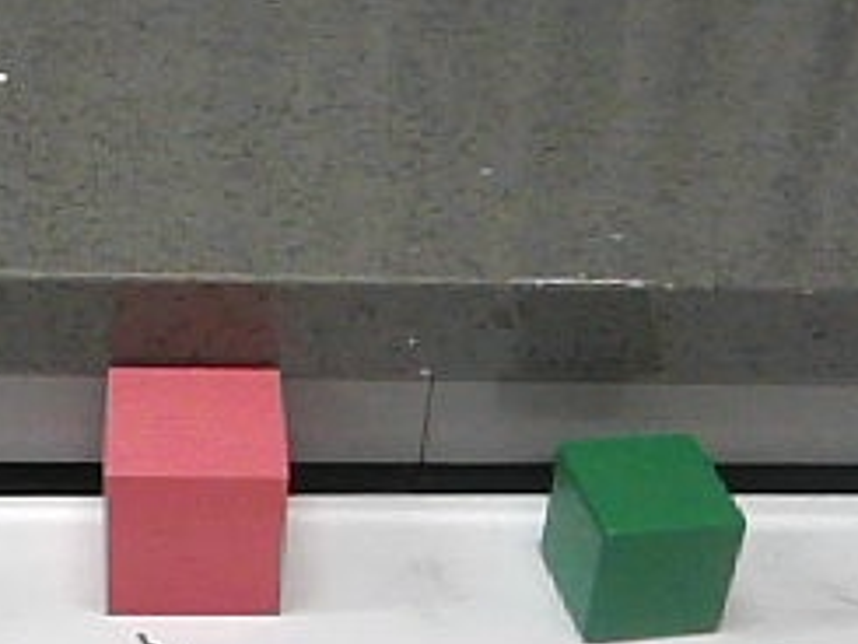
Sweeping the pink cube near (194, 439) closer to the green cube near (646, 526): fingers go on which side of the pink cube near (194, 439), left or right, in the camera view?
Left.
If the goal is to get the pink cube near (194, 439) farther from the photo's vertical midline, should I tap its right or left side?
Right.
